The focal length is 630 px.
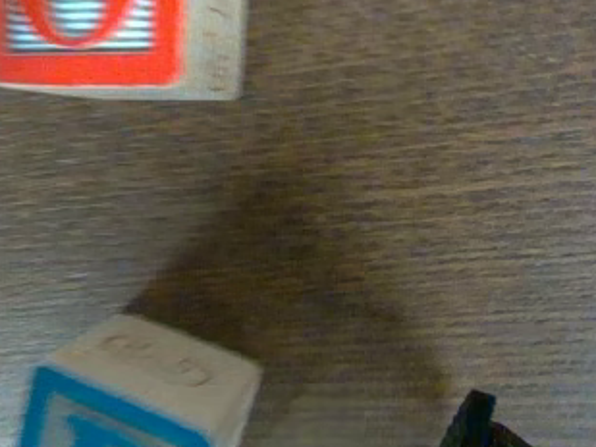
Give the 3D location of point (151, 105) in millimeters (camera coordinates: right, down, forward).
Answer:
(-27, -22, 113)

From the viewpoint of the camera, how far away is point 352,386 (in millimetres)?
114

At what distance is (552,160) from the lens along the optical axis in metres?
0.105

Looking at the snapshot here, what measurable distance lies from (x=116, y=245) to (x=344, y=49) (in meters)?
0.055

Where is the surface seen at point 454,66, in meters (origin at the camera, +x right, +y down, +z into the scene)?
(0.024, -0.025, 0.105)

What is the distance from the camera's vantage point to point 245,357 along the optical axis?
0.117 metres

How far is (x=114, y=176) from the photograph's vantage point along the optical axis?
0.116m

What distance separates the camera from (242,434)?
119 mm

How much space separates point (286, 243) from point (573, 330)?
47 millimetres

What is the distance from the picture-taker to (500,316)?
0.358ft

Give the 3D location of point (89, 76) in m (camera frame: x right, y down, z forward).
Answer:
(-0.028, -0.020, 0.082)

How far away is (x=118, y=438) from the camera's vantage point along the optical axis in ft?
0.291

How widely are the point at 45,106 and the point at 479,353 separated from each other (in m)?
0.090

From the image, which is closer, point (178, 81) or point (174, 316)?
point (178, 81)

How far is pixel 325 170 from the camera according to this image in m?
0.110

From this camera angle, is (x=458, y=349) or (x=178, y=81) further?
(x=458, y=349)

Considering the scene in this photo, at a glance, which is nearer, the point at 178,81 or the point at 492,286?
the point at 178,81

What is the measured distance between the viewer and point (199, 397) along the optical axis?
0.095 m

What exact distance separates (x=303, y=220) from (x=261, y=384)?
3.2 cm

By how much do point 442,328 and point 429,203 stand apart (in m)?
0.021
